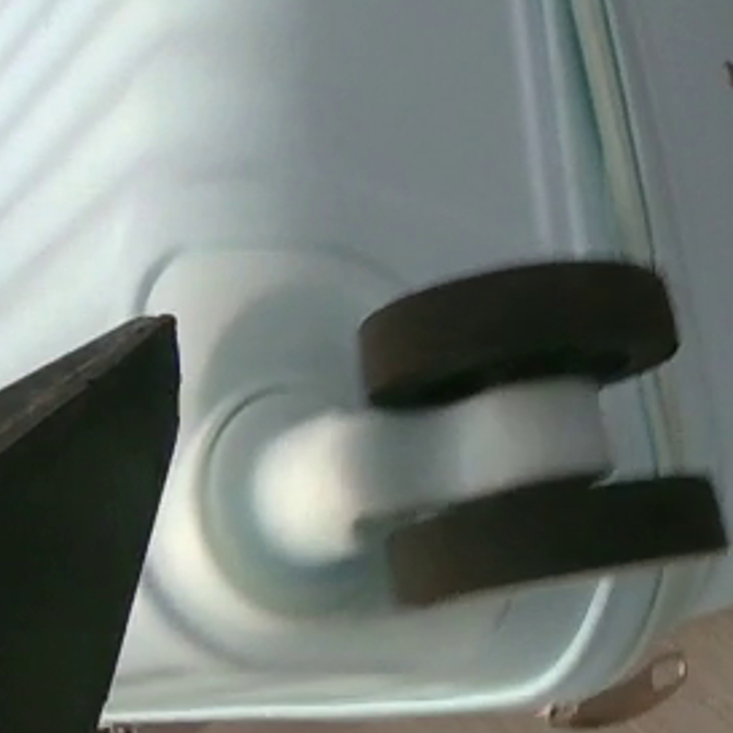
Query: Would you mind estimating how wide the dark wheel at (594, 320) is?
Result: Close to 1.8 cm.
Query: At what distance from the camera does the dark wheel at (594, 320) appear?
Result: Roughly 16.7 cm from the viewpoint.
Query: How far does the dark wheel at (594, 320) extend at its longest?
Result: I make the dark wheel at (594, 320) about 5.1 cm.
